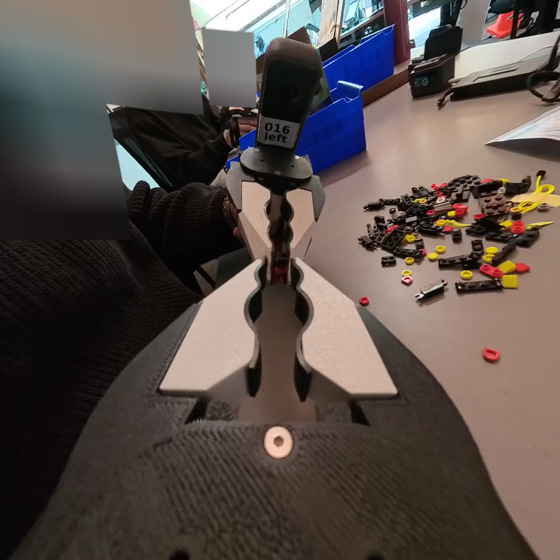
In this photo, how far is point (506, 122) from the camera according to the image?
0.329 meters

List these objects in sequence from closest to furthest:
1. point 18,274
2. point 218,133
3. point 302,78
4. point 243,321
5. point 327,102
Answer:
point 243,321
point 18,274
point 302,78
point 327,102
point 218,133

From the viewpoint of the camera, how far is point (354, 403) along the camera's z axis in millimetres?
62

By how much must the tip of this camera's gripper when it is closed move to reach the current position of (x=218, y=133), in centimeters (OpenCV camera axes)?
(-28.9, -67.2, 94.9)

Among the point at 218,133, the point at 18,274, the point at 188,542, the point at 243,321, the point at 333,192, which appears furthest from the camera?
the point at 218,133

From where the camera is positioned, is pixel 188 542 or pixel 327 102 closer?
pixel 188 542

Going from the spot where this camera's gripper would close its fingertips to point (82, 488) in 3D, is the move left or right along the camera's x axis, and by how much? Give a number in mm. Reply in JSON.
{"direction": "left", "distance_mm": 39}

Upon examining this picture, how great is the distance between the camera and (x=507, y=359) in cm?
15.1

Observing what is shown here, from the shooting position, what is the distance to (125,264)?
0.240 m

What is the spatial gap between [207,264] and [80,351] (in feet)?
0.984

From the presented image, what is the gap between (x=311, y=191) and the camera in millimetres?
222

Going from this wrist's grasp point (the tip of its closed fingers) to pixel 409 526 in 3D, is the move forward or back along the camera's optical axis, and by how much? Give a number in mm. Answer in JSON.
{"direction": "back", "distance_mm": 113}

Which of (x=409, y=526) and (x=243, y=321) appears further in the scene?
(x=243, y=321)

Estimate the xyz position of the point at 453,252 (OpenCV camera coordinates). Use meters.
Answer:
(0.165, -0.026, 0.223)

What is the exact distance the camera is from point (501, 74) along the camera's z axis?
39.0 centimetres

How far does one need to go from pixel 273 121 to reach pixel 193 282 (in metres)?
0.277

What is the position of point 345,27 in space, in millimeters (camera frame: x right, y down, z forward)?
(1144, -4431, 4124)

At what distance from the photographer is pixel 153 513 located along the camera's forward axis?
0.041 metres

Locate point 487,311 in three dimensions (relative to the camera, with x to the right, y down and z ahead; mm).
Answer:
(155, 24, 176)

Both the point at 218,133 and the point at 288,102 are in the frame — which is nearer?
the point at 288,102

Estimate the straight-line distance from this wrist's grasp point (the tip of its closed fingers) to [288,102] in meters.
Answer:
0.146

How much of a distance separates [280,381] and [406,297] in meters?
0.137

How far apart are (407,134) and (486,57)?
333 mm

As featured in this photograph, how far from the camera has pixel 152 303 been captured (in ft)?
0.825

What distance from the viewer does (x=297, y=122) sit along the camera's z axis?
0.716 feet

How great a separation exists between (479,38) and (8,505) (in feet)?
13.666

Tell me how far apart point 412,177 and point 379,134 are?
0.755ft
